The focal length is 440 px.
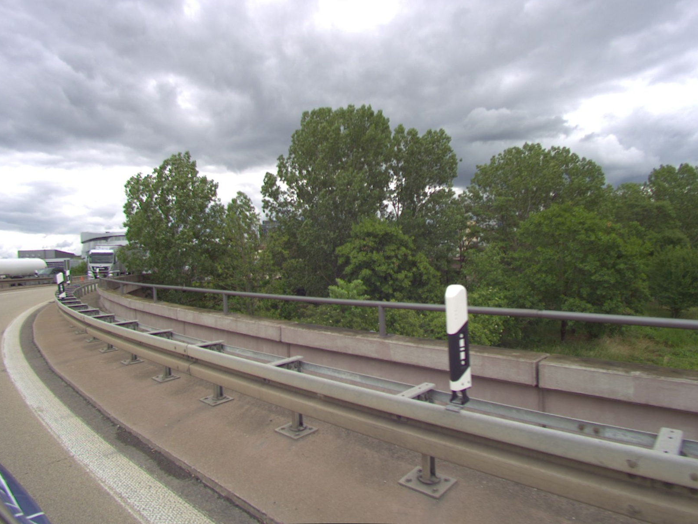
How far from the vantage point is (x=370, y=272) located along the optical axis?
1282 inches

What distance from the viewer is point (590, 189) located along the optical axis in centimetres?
5561

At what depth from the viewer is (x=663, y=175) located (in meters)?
71.0

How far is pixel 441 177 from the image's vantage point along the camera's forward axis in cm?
4626

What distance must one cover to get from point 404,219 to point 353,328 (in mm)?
17483

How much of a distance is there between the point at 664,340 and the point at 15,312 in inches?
1827

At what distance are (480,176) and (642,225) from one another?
25.5 m

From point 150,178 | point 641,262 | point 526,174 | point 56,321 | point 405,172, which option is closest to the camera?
point 56,321

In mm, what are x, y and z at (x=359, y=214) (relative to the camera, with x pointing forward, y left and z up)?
(42221, -1024, 4459)

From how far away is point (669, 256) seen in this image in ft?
157

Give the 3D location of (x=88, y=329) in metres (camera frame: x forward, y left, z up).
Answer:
(9.33, 5.61, -1.42)

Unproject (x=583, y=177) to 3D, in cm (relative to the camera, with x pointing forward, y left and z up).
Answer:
(5587, -2999, 1049)

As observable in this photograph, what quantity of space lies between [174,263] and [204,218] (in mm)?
5199

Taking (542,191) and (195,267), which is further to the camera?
(542,191)

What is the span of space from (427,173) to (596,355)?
22.8 meters

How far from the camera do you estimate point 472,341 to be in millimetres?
30576

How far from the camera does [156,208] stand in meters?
41.8

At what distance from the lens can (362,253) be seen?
33689 mm

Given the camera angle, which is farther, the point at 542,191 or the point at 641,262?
the point at 542,191

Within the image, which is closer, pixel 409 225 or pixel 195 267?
pixel 195 267

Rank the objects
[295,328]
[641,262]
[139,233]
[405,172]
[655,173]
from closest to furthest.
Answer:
1. [295,328]
2. [641,262]
3. [139,233]
4. [405,172]
5. [655,173]

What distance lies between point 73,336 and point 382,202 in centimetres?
4080

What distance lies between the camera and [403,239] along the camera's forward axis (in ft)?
116
